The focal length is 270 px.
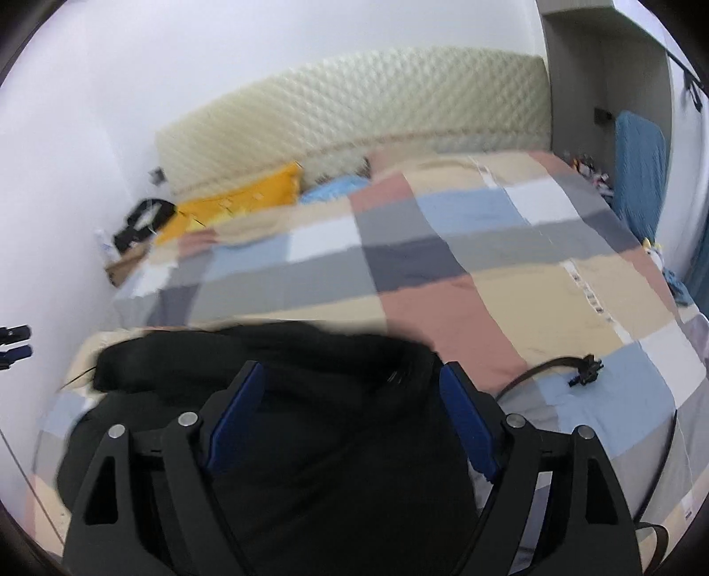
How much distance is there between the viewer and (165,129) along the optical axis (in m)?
0.88

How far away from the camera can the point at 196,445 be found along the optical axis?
61 millimetres

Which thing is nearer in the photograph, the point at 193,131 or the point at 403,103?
the point at 403,103

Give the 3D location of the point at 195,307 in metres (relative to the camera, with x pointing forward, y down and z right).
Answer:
(0.600, 0.038, -0.388)

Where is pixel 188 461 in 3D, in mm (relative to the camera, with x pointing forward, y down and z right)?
(51, 44, -42)

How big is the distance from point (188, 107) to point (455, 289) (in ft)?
4.43

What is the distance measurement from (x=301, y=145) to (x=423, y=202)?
0.57m

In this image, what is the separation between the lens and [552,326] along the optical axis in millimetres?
363

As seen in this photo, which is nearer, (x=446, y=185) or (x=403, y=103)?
(x=446, y=185)

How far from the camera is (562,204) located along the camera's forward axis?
0.56 metres

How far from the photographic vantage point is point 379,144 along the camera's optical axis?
3.004 feet

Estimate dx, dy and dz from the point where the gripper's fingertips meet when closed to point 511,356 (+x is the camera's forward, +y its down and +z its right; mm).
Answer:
(219, 58, 236)

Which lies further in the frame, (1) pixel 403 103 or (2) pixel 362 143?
(2) pixel 362 143

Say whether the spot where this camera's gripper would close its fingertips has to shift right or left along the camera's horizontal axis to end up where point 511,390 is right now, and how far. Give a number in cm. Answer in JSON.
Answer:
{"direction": "right", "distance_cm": 21.3}

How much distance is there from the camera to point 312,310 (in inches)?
20.12

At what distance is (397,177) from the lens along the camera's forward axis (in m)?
0.74

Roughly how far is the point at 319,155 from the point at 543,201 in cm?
80.6

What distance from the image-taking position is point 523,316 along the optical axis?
1.291ft

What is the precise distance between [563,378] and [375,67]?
1049 millimetres

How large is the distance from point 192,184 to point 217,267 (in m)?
0.66

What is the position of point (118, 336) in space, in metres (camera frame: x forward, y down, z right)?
(0.572, 0.130, -0.677)

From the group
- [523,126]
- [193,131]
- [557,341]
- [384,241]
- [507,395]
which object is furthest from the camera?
[193,131]

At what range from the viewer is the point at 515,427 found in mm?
65

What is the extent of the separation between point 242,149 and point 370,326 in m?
0.95

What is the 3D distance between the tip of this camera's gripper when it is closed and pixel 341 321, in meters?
0.35

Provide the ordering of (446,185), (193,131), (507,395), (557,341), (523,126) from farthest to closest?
(193,131) → (523,126) → (446,185) → (557,341) → (507,395)

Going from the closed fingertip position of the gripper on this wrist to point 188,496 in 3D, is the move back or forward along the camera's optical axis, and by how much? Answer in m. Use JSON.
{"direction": "back", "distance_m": 0.089}
